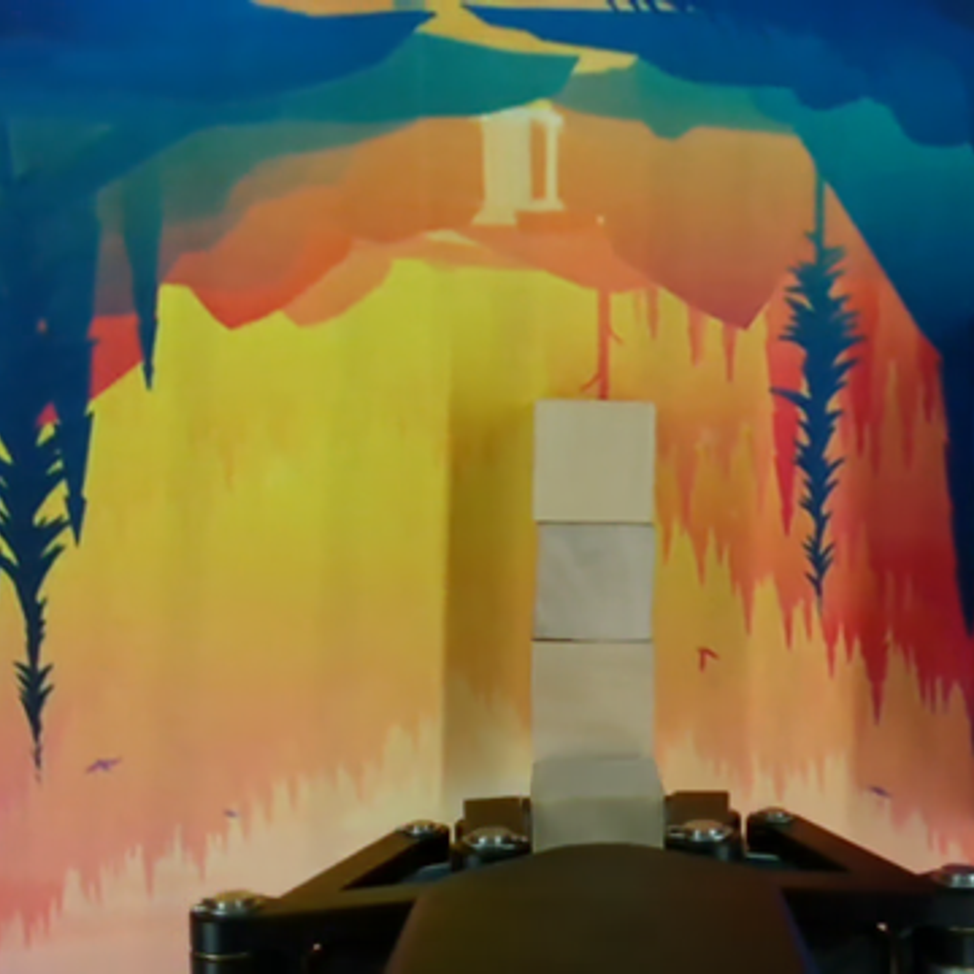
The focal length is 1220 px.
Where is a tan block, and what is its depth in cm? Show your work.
Position in the image: (591, 434)
Endpoints: (534, 462), (653, 462)
Size in the image = 653 − 534 = 119 px
Physical size ≈ 2.9 cm
Depth = focal length × physical size / size in the image = 1220 × 2.9 / 119 = 29.7 cm
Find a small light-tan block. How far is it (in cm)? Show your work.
Position in the image: (591, 677)
Endpoints: (531, 702), (653, 702)
Size in the image = 653 − 531 = 122 px
Physical size ≈ 2.9 cm
Depth = focal length × physical size / size in the image = 1220 × 2.9 / 122 = 29.0 cm
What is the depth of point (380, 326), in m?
0.315
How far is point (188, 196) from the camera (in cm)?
30.9
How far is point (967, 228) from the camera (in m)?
0.326
